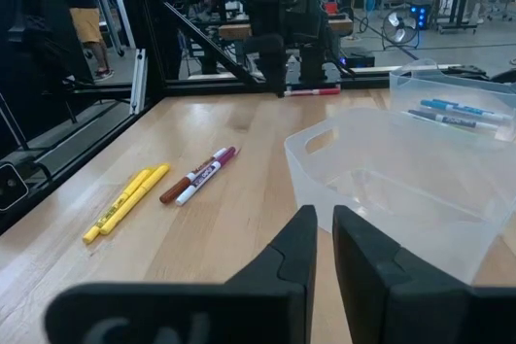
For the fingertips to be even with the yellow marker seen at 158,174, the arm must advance 296 mm.
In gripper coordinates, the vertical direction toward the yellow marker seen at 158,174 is down.
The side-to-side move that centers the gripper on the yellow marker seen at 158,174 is 192 mm to the left.
